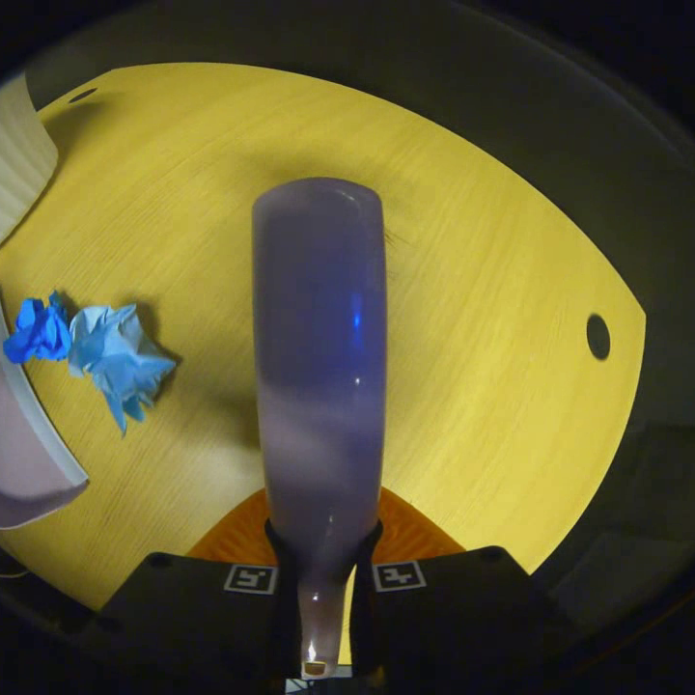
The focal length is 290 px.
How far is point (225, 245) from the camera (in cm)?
17.5
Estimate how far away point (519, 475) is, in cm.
21.9
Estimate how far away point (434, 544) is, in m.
0.080
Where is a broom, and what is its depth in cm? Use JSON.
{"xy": [319, 367], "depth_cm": 7.9}
